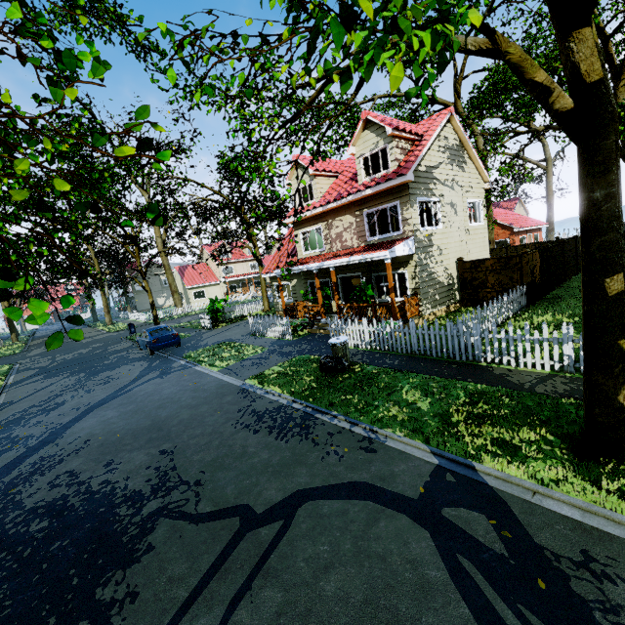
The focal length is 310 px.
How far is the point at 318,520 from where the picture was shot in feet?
14.6

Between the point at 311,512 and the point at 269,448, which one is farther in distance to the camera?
the point at 269,448

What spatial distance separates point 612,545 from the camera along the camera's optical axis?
3.48 metres

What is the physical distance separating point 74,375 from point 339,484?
55.0 ft

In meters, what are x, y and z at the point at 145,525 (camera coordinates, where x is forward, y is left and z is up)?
(4.88, 2.60, -3.33)

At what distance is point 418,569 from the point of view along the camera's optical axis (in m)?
3.54

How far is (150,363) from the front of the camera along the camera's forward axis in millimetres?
15953

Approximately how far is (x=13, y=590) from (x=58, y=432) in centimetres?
610

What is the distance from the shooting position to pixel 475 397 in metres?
6.99

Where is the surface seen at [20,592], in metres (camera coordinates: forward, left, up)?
(4.09, 3.82, -3.66)

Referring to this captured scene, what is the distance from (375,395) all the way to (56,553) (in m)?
6.53

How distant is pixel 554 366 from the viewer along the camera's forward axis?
7.61 metres

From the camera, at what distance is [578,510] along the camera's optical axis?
157 inches

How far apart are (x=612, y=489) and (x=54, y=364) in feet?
85.6

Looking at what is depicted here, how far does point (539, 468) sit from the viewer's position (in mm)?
4617

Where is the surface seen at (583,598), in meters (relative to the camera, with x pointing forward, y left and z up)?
(3.02, -2.62, -2.76)

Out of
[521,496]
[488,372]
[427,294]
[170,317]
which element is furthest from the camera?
[170,317]

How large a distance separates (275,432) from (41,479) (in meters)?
5.07

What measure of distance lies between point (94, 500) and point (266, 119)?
8058mm

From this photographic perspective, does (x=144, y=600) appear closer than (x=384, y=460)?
Yes

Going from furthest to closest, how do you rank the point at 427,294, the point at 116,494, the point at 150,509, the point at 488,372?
1. the point at 427,294
2. the point at 488,372
3. the point at 116,494
4. the point at 150,509

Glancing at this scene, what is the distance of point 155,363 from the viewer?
15781 mm

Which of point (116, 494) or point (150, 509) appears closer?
point (150, 509)
